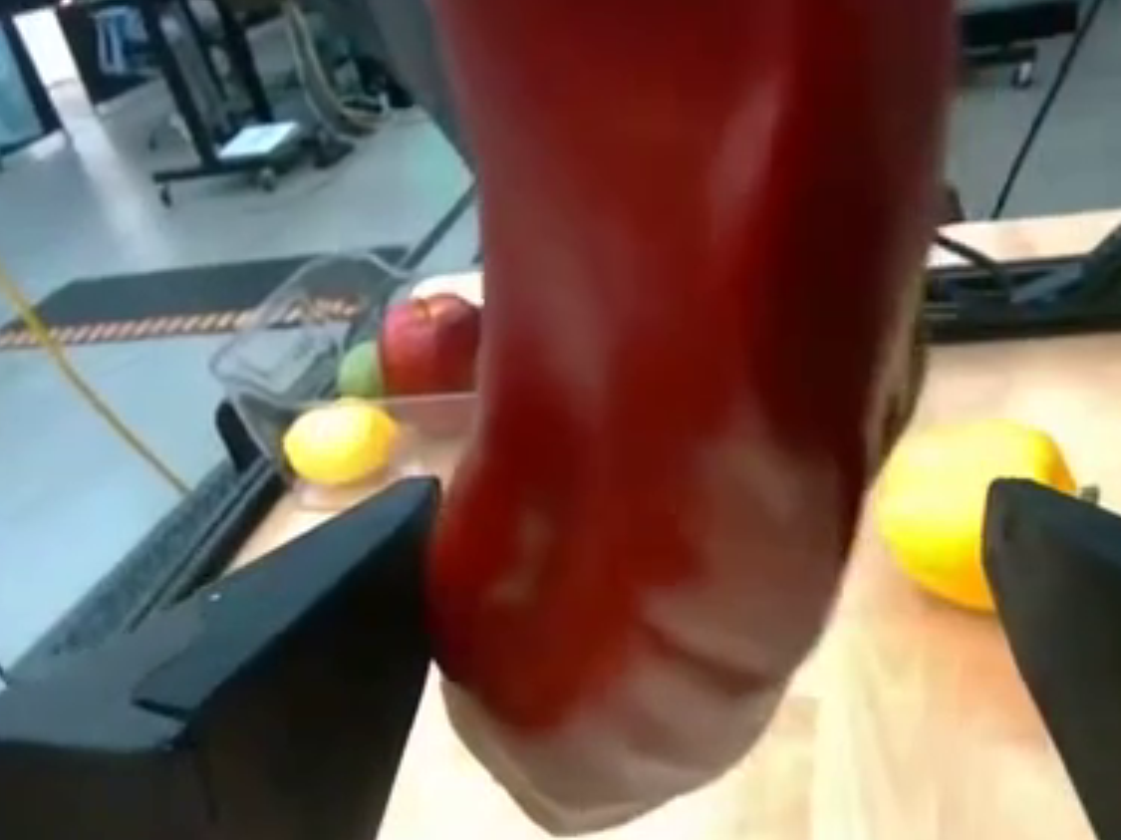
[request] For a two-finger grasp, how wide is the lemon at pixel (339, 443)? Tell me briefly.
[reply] I'd put it at 5.0 centimetres.
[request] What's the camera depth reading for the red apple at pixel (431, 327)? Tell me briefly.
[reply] Looks like 60.7 centimetres.
